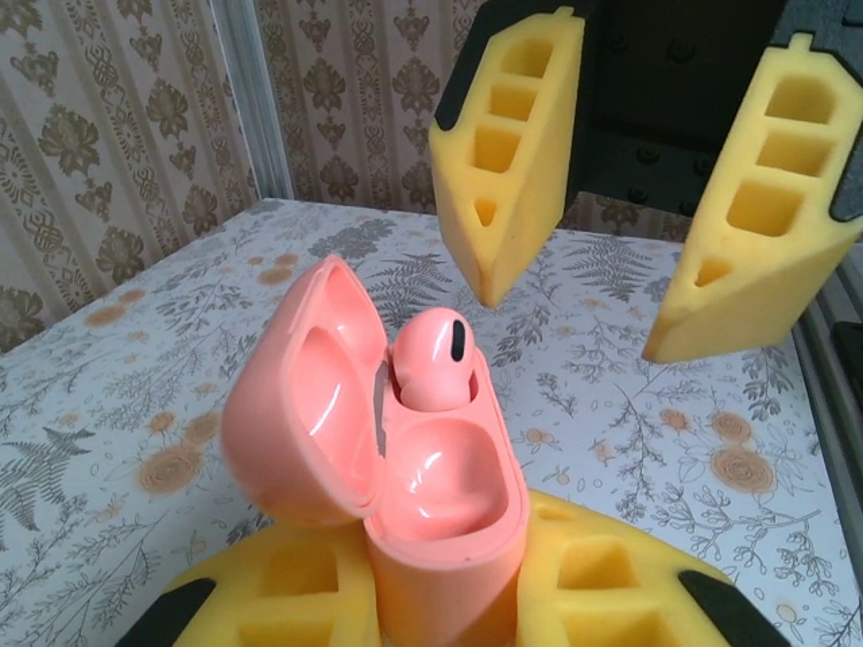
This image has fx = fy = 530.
Question: is the lid farther from the camera than the coral-pink earbud or closer? one word please
Answer: closer

Question: Taking the coral-pink earbud as the reference point, is the lid to the right or to the left in the picture?
Answer: left

Question: In the image, is the coral-pink earbud up or down from the coral-pink charging case at (429, 504)?
Answer: up

